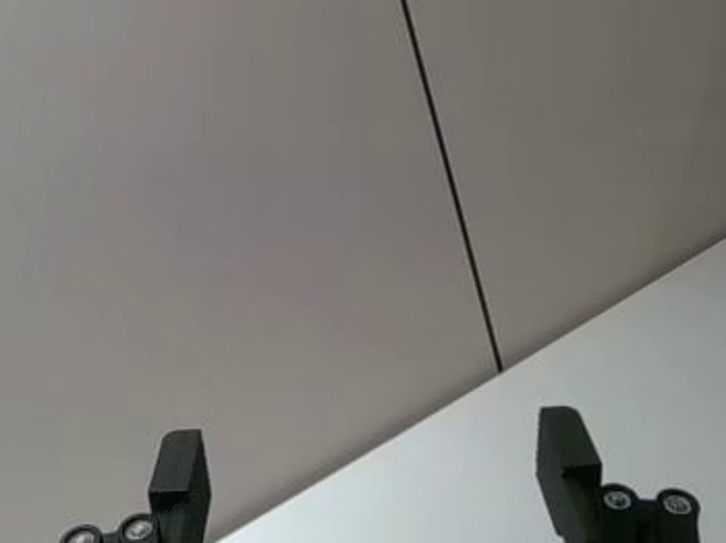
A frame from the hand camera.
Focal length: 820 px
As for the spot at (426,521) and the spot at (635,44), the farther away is the spot at (635,44).
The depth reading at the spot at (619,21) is 601 millimeters.
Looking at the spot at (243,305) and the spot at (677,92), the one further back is the spot at (677,92).
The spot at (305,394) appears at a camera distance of 544 millimeters.
